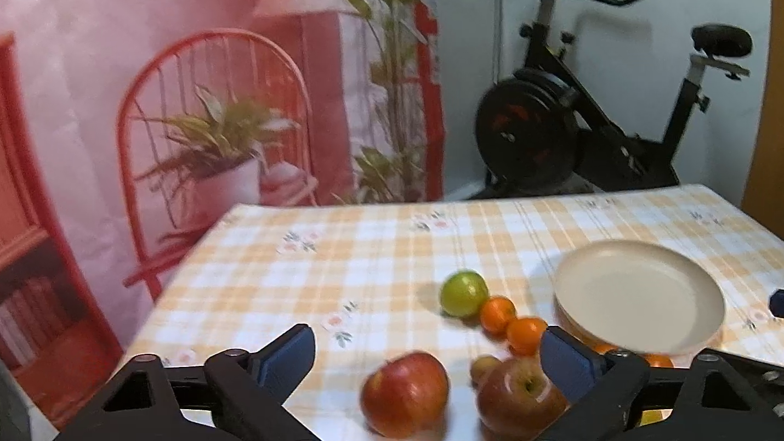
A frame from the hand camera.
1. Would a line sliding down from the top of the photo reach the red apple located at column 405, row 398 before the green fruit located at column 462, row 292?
No.
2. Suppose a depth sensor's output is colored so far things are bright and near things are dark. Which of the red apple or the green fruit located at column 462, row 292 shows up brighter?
The green fruit.
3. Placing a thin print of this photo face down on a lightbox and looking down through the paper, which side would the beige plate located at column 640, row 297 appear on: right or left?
Left.
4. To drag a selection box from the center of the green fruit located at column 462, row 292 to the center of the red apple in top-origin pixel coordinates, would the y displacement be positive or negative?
Positive.
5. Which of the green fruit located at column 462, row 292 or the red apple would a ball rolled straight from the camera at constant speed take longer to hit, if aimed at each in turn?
The green fruit.
